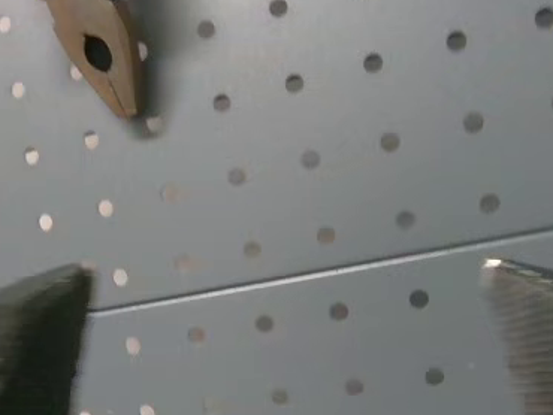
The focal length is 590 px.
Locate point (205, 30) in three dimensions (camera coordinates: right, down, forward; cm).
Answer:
(-2.7, -6.5, 21.9)

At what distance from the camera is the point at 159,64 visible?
222mm

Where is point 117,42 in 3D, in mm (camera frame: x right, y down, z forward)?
(-58, -60, 213)

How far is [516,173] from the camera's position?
199mm

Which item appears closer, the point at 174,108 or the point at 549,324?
the point at 549,324

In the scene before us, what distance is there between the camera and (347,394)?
209 millimetres

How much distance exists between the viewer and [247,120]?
8.49 inches

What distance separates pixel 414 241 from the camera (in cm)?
20.4

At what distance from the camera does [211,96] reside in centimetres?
21.8

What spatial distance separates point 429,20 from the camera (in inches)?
8.00

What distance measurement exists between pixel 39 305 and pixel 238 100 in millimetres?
151

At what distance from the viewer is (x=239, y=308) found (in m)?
0.22

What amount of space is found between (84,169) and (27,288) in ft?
0.49

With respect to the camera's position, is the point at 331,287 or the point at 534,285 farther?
the point at 331,287

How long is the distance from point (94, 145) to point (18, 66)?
45mm

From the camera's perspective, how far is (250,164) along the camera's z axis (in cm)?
21.5

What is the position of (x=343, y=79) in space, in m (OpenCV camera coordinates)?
(0.022, -0.044, 0.209)

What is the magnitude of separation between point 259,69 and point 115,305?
105 millimetres

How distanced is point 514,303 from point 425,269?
4.23 inches

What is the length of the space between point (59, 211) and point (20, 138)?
34 millimetres

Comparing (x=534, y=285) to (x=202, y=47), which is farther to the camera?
(x=202, y=47)
